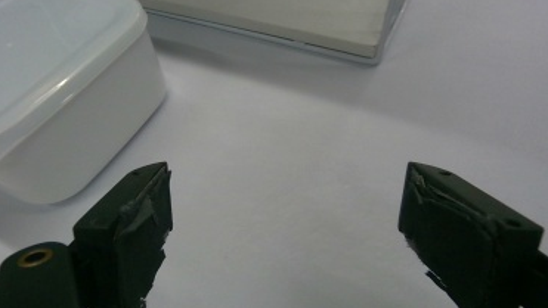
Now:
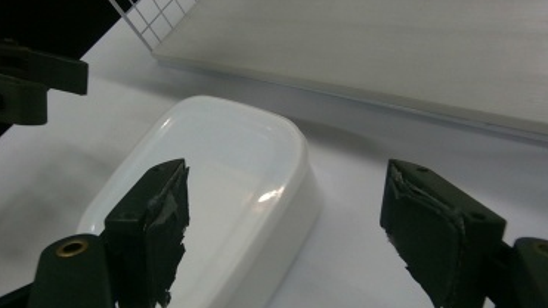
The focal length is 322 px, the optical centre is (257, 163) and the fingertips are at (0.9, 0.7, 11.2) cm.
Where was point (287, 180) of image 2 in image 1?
[122, 32]
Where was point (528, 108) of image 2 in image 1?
[337, 33]
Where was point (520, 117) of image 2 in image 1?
[331, 38]
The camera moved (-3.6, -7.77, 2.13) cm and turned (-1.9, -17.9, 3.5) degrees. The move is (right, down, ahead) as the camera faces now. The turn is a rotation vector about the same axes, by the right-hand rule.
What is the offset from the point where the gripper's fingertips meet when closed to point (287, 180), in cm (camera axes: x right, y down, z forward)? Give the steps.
In image 1: (122, 32)
Lens distortion: small
With the camera's turn undone = (122, 32) rotated by (1.9, 17.9, -3.5) degrees = (221, 35)
Disparity in y = 35 - 180 = -145 px
Pixels from centre = 35 - 163 = -128 px
Depth = (focal length * move down - pixels from centre * move ahead) / disparity = (322 * (-7.77) - (-128) * 2.13) / (-145) = (-2501.94 - (-272.64)) / (-145) = -2229.3 / (-145) = 15.4 cm
Right of the camera = (x - centre x) * depth / focal length = (287 - 257) * 15.4 / 322 = 1.4 cm
Down from the camera = (y - centre y) * depth / focal length = (180 - 163) * 15.4 / 322 = 0.8 cm
Offset = (right, down, depth) - fingertips = (1.4, 0.8, 15.4) - (0.9, 0.7, 11.2) = (0.5, 0.1, 4.2) cm
Would the fingertips close on that exact spot? no
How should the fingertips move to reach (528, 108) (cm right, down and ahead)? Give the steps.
In image 1: (337, 33)
Lens distortion: small
With the camera's turn undone = (337, 33) rotated by (1.9, 17.9, -3.5) degrees = (449, -8)
Disparity in y = -8 - 108 = -116 px
Pixels from centre = -8 - 163 = -171 px
Depth = (focal length * move down - pixels from centre * move ahead) / disparity = (322 * (-7.77) - (-171) * 2.13) / (-116) = (-2501.94 - (-364.23)) / (-116) = -2137.71 / (-116) = 18.4 cm
Right of the camera = (x - centre x) * depth / focal length = (528 - 257) * 18.4 / 322 = 15.5 cm
Down from the camera = (y - centre y) * depth / focal length = (108 - 163) * 18.4 / 322 = -3.1 cm
Offset = (right, down, depth) - fingertips = (15.5, -3.1, 18.4) - (0.9, 0.7, 11.2) = (14.6, -3.8, 7.2) cm
Would the fingertips close on that exact spot? no
